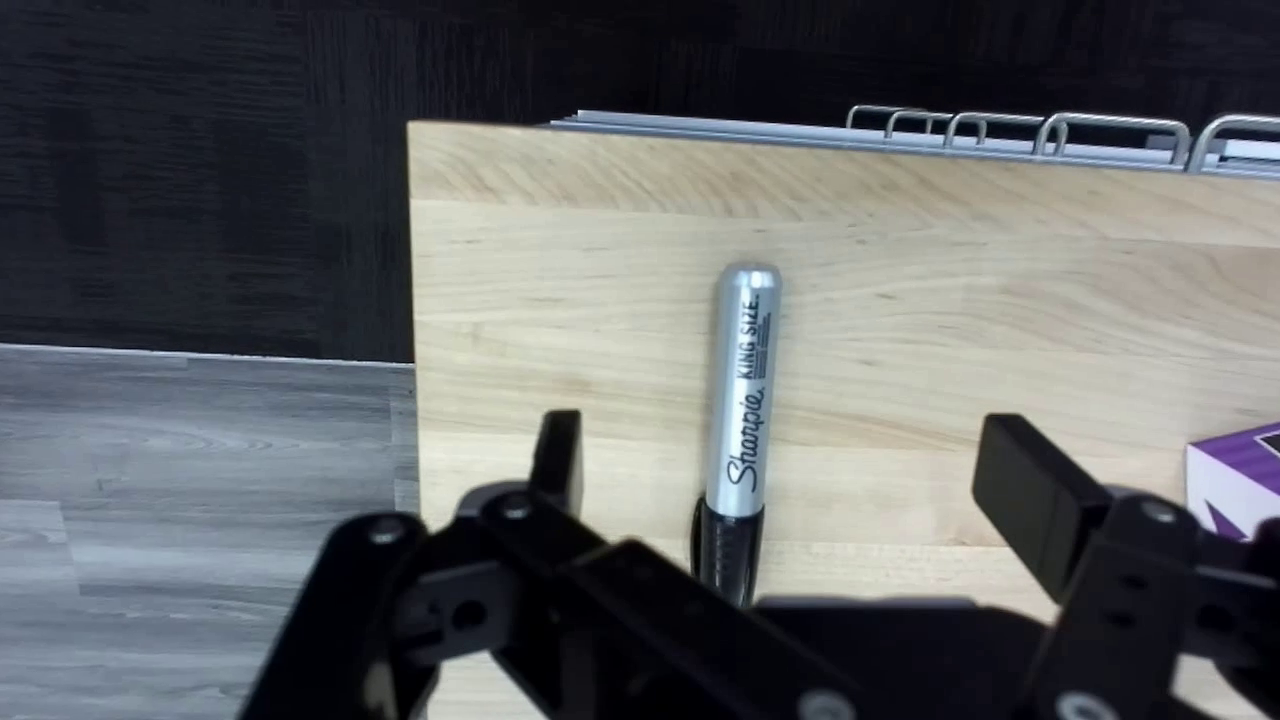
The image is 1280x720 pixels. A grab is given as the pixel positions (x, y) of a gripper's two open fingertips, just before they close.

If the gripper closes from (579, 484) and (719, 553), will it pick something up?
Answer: No

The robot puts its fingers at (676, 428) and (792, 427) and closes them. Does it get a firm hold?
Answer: Yes

